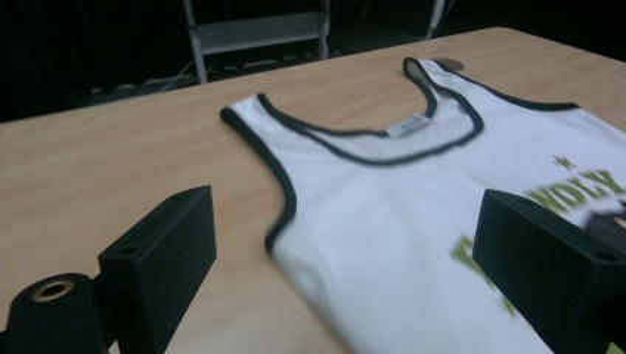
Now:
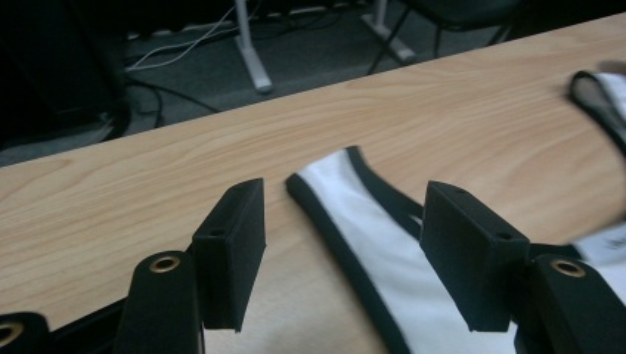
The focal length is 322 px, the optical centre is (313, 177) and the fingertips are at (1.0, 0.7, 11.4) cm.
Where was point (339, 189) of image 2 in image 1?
[253, 114]
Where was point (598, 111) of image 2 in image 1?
[418, 79]
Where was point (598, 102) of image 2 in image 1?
[419, 75]
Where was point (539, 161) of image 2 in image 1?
[378, 102]
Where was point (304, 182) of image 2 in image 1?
[231, 110]
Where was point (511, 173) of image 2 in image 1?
[360, 107]
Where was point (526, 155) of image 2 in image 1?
[371, 100]
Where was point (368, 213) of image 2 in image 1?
[269, 123]
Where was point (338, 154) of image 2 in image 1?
[253, 98]
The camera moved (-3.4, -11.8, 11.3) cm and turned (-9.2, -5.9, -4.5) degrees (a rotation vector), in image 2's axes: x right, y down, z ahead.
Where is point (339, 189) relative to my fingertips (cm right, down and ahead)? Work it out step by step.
Match in image 1: (253, 114)
Lens distortion: small
Without the rotation = (253, 114) rotated by (9.2, 5.9, 4.5) degrees = (292, 56)
Shift in y = 56 − 189 = -133 px
Pixels from centre = 56 − 177 = -121 px
Depth = (focal length × move down − pixels from centre × move ahead) / shift = (322 × (-11.8) − (-121) × 11.3) / (-133) = (-3799.6 − (-1367.3)) / (-133) = -2432.3 / (-133) = 18.3 cm
Right of the camera = (x − centre x) × depth / focal length = (339 − 313) × 18.3 / 322 = 1.5 cm
Down from the camera = (y − centre y) × depth / focal length = (189 − 177) × 18.3 / 322 = 0.7 cm
Offset = (right, down, depth) − fingertips = (1.5, 0.7, 18.3) − (1.0, 0.7, 11.4) = (0.5, 0.0, 6.9) cm
Is that point where the fingertips would close? no
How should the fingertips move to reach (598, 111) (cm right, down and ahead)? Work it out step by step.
Match in image 1: (418, 79)
Lens distortion: small
Without the rotation = (418, 79) rotated by (9.2, 5.9, 4.5) degrees = (475, 24)
Shift in x = 475 − 598 = -123 px
Pixels from centre = 475 − 313 = 162 px
Depth = (focal length × move right − pixels from centre × move ahead) / shift = (322 × (-3.4) − 162 × 11.3) / (-123) = (-1094.8 − 1830.6) / (-123) = -2925.4 / (-123) = 23.8 cm
Right of the camera ≈ 21.4 cm
Down from the camera ≈ -4.9 cm
Offset = (right, down, depth) − fingertips = (21.4, -4.9, 23.8) − (1.0, 0.7, 11.4) = (20.4, -5.6, 12.4) cm
Is that point where the fingertips would close? no
